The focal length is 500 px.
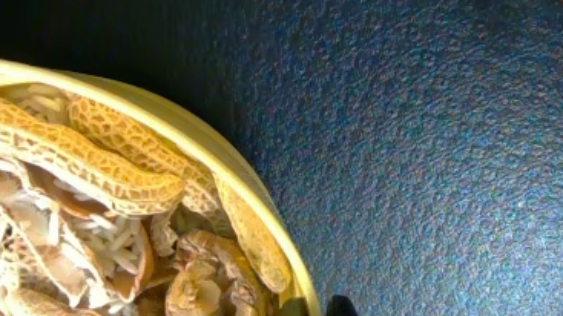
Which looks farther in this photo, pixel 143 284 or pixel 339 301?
pixel 143 284

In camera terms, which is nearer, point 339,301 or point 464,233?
point 339,301

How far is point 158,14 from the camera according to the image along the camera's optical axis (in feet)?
0.375

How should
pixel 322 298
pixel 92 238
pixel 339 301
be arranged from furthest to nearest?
pixel 322 298
pixel 92 238
pixel 339 301

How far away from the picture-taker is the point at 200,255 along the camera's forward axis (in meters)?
0.115

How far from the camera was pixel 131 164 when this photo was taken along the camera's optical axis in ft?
0.358

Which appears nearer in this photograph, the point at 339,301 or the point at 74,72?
the point at 339,301

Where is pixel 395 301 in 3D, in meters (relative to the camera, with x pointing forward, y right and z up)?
(0.137, 0.032, -0.040)

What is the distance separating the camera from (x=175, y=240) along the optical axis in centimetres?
11.6

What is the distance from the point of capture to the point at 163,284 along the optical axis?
0.114m

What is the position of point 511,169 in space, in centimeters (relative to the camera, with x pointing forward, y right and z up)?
(12.2, 5.9, -0.3)

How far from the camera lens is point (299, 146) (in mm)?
123

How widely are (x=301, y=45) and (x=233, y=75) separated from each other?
1.7cm

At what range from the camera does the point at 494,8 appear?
109 mm

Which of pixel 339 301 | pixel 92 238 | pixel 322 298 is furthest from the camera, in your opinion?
pixel 322 298

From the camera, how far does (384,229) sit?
0.130 meters

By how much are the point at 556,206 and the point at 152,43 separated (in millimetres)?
109

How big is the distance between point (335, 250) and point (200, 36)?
0.064 meters

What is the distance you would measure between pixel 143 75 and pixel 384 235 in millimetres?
72

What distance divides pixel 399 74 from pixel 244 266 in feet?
0.187

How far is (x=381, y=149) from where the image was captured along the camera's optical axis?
0.122 metres

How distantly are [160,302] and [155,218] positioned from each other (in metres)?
0.019

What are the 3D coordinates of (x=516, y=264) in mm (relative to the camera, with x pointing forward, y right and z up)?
(131, 64, -29)
